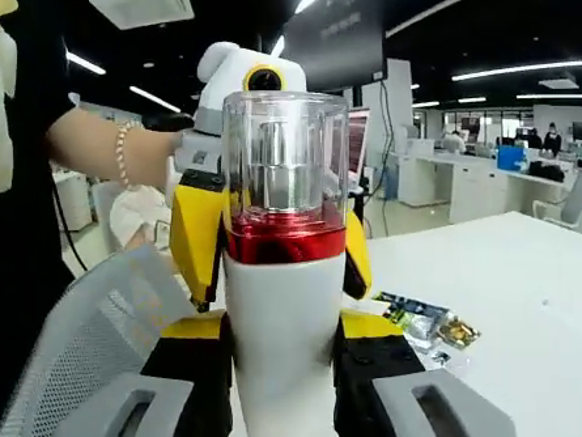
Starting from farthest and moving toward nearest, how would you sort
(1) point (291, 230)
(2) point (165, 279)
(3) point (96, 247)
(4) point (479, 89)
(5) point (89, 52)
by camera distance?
(4) point (479, 89)
(5) point (89, 52)
(3) point (96, 247)
(2) point (165, 279)
(1) point (291, 230)

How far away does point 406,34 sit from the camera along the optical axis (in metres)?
3.348

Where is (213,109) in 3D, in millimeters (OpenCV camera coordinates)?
(-50, -70, 163)

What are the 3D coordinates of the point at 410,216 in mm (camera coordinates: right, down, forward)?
(1532, -1, 3342)

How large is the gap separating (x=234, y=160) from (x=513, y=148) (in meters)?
2.997

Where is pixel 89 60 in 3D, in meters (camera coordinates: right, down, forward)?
(-3.501, -2.625, 3.245)

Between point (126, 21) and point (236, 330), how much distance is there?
348.2cm

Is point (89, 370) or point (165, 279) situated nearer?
point (89, 370)

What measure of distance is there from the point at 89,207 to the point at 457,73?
708.9cm

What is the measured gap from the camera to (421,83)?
15.851ft

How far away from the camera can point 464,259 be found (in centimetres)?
59.2

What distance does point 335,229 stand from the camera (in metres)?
0.084

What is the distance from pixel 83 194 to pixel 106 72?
9.415 feet

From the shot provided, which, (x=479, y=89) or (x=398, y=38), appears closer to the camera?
(x=398, y=38)

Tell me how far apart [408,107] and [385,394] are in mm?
5220

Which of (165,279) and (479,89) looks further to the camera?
(479,89)

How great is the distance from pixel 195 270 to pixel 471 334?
0.440 metres

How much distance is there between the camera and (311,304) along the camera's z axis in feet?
0.277

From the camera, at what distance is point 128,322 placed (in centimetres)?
27.8

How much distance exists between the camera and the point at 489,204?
2226mm

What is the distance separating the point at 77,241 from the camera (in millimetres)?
2664

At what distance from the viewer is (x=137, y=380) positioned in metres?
0.058

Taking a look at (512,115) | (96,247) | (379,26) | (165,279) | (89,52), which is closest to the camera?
(165,279)
